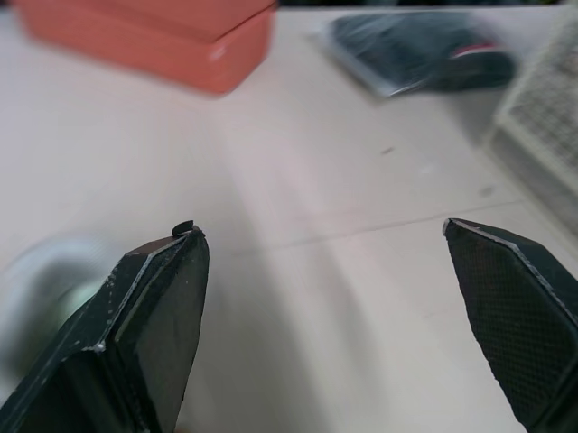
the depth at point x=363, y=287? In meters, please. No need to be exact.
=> roughly 0.20 m
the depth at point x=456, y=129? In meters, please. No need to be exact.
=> roughly 0.31 m
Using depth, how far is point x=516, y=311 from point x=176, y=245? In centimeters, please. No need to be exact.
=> roughly 7 cm
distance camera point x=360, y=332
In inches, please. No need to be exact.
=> roughly 7 in
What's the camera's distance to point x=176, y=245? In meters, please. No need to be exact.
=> roughly 0.08 m
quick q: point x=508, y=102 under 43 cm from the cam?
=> yep
